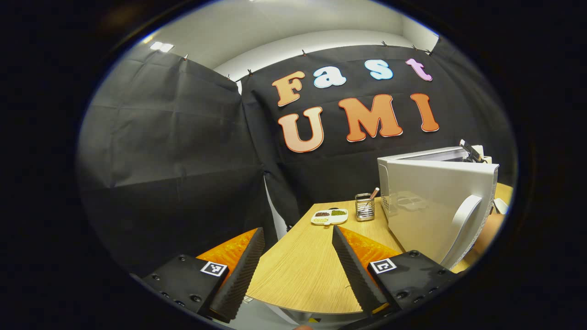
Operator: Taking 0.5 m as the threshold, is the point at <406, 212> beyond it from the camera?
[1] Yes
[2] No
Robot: [2] No
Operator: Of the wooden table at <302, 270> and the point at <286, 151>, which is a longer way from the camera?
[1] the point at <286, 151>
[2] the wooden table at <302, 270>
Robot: [1] the point at <286, 151>
